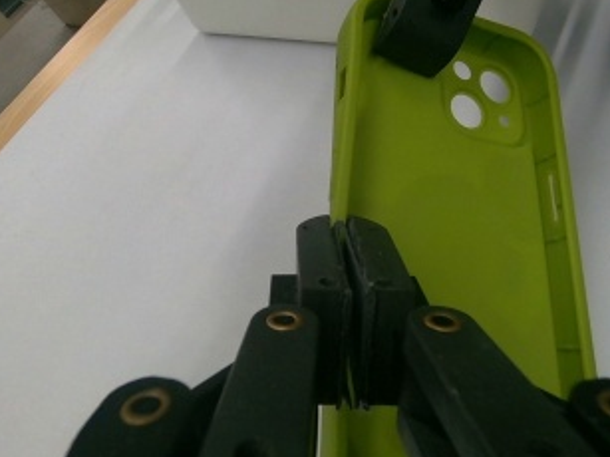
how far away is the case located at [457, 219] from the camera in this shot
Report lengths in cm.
11.6 centimeters.
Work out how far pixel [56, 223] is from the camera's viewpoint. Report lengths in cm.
30.6 centimeters.
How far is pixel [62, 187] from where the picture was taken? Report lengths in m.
0.324 meters.
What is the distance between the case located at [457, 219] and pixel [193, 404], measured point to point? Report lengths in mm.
86 millimeters.
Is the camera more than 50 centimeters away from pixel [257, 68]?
Nope.
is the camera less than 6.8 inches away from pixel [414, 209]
Yep.
